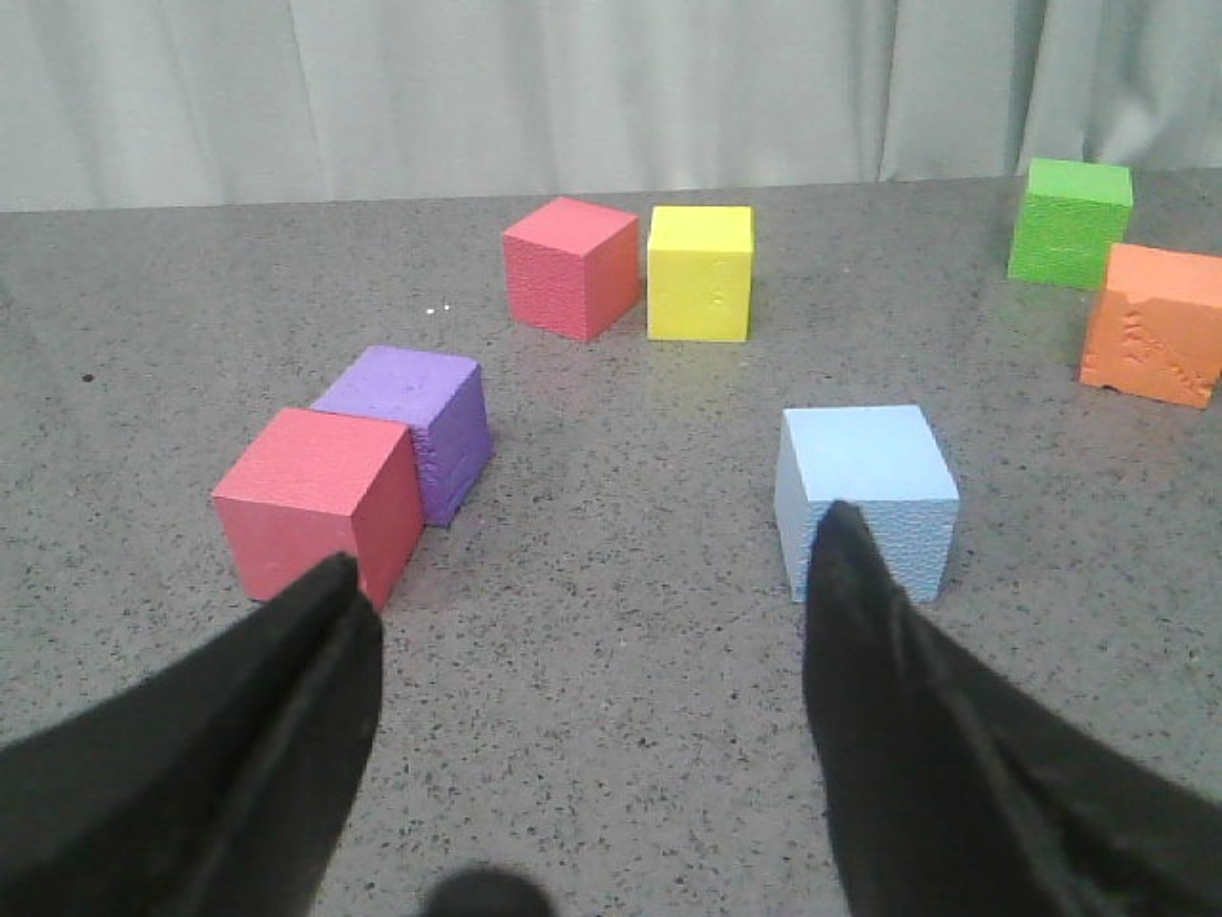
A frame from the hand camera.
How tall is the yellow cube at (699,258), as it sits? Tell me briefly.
The yellow cube at (699,258) rises 6.2 cm from the table.
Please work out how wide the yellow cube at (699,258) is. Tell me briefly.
The estimated width of the yellow cube at (699,258) is 6.0 cm.
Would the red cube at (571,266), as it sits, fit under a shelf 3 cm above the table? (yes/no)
No.
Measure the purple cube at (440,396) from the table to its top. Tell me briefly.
The purple cube at (440,396) rises 5.9 cm from the table.
